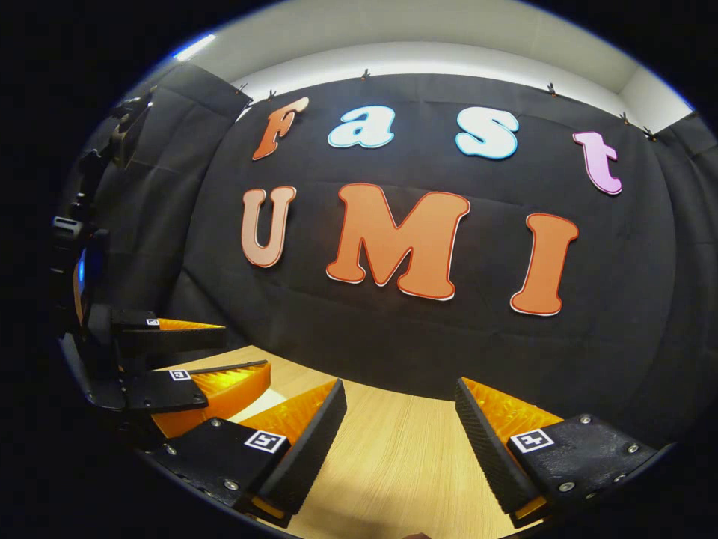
Q1. What's the z-distance of the point at (377, 274) from the camera? Report lengths in inches.
A1. The point at (377, 274) appears at a camera distance of 25.7 inches.

Q2. Which one is farther, camera-wise: the point at (429, 311) or the point at (273, 422)?
A2. Of the point at (429, 311) and the point at (273, 422), the one farther from the camera is the point at (429, 311).

Q3. Estimate how far from the lens the point at (461, 324) is. Report lengths in inches.
A3. Relative to the camera, the point at (461, 324) sits at a depth of 22.9 inches.

Q4. distance the point at (429, 311) and the point at (273, 422)
Report lengths in inches.
A4. The point at (273, 422) lies at a distance from the point at (429, 311) of about 22.5 inches.

Q5. Estimate depth: the point at (416, 400). Report lengths in inches.
A5. The camera depth at the point at (416, 400) is 25.1 inches.

Q6. How far away from the viewer does the point at (351, 243) sit? Report lengths in inches.
A6. In this image, the depth of the point at (351, 243) is roughly 26.6 inches.

